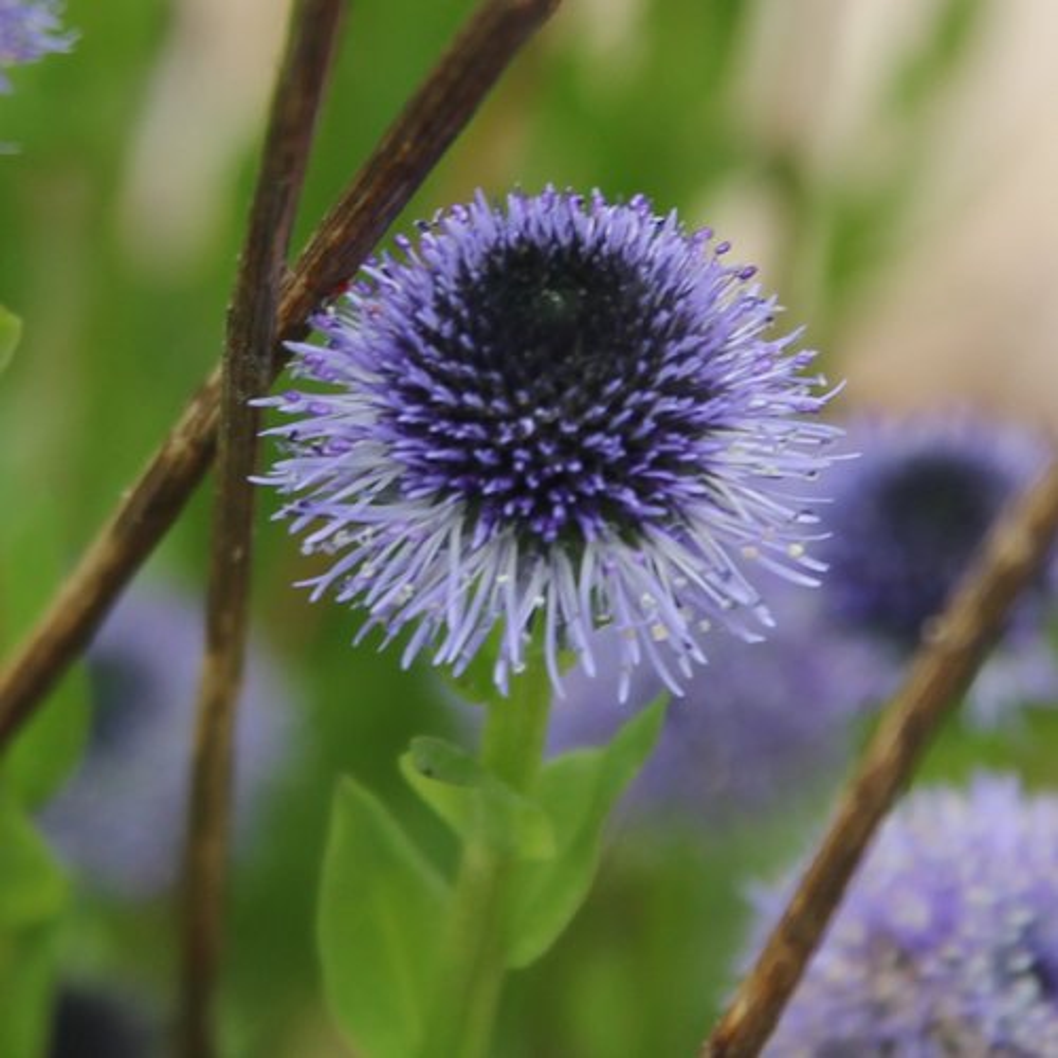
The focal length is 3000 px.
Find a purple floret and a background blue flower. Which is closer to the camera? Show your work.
Purple floret: at (555, 439), depth ≈ 10.0 cm
Background blue flower: at (155, 745), depth ≈ 17.4 cm
Compare the depths: 10.0 < 17.4
Answer: purple floret
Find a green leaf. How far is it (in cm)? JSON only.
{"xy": [574, 834], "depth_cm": 11.1}
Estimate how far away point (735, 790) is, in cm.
16.2
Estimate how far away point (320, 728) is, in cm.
18.8
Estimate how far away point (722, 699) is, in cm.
16.0
